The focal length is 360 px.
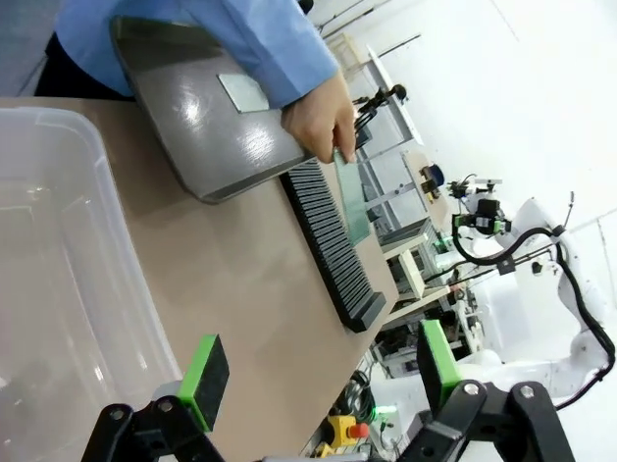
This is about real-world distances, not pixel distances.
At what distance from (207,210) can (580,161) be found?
4.484m

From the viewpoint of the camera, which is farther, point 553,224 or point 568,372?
point 553,224

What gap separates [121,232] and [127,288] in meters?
0.050

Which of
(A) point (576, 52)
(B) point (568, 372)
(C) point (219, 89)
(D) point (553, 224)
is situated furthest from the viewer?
(A) point (576, 52)

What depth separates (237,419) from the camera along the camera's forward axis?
418mm

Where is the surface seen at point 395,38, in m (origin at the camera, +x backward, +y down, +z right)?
(-3.972, -2.440, 1.104)

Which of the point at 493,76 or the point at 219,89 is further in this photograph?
the point at 493,76

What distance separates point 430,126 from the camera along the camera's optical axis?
4.055 meters

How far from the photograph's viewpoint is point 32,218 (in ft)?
0.950

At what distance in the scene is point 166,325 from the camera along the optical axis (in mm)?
393

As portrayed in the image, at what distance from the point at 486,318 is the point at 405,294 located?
30.08 inches

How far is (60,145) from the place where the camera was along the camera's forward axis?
28.2 cm

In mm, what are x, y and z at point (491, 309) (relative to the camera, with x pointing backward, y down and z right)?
(-2448, 601, 1413)

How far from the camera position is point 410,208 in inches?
165.42

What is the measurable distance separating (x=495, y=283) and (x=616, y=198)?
2.621 metres

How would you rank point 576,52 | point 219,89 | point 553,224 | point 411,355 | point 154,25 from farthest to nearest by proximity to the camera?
point 576,52 > point 411,355 > point 553,224 > point 219,89 > point 154,25

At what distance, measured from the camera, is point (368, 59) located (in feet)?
13.297

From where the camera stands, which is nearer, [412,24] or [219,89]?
[219,89]

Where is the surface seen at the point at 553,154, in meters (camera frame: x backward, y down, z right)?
(-3.476, -0.923, 2.924)

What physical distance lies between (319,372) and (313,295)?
0.154m

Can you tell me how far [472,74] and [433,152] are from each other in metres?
1.116

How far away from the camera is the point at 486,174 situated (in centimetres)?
389.1

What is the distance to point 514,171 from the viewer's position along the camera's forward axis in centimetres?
373.2
